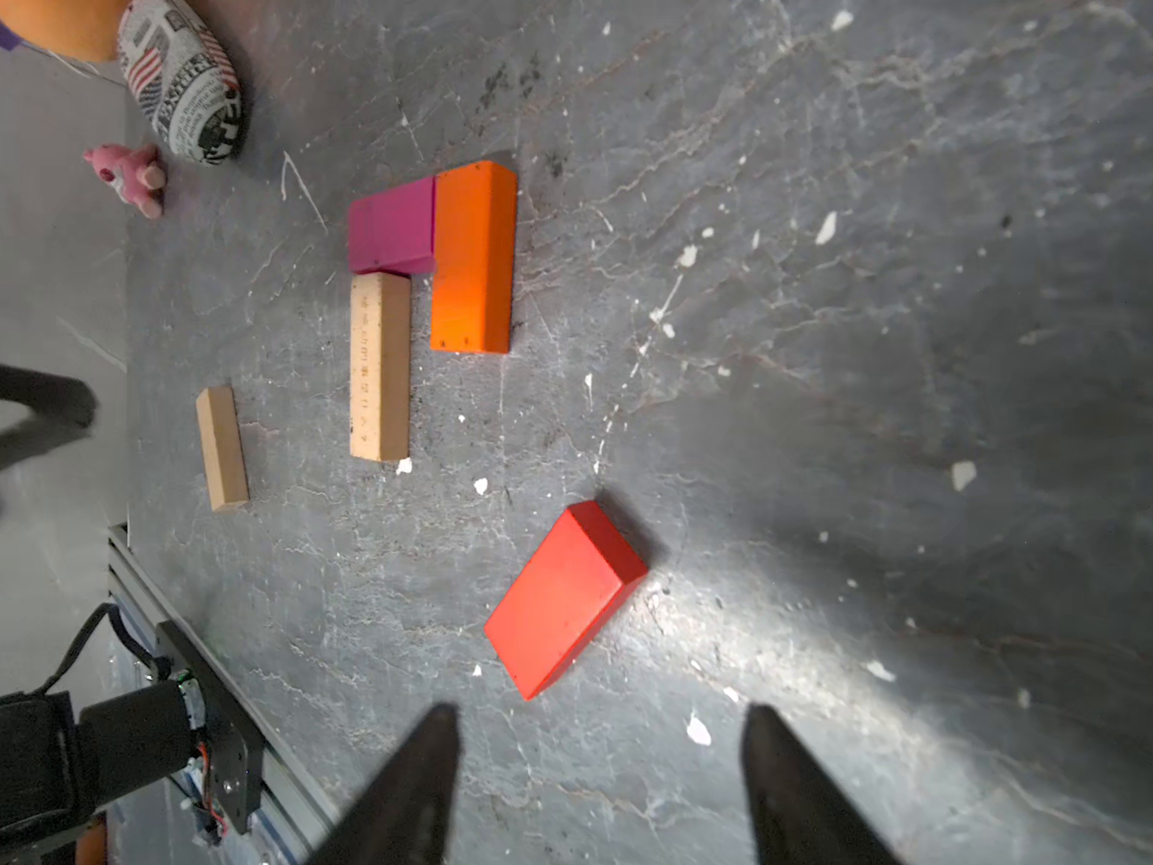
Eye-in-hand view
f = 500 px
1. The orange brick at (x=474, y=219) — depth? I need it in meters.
Approximately 0.173 meters.
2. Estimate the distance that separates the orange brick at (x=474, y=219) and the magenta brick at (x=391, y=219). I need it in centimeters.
Straight line: 5.1 centimeters.
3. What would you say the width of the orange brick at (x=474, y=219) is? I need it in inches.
It measures about 1.2 inches.
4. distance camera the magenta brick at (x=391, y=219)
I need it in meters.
Approximately 0.200 meters.
